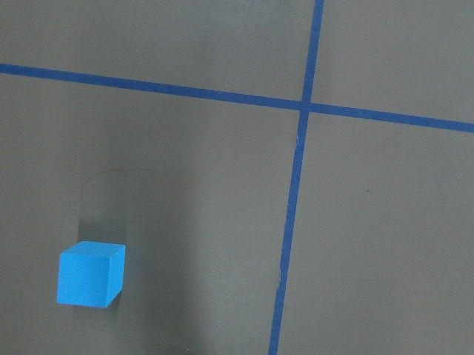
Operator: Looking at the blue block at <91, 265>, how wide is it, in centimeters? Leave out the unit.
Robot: 6.3
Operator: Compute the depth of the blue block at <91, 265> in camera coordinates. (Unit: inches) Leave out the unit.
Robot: 12.9
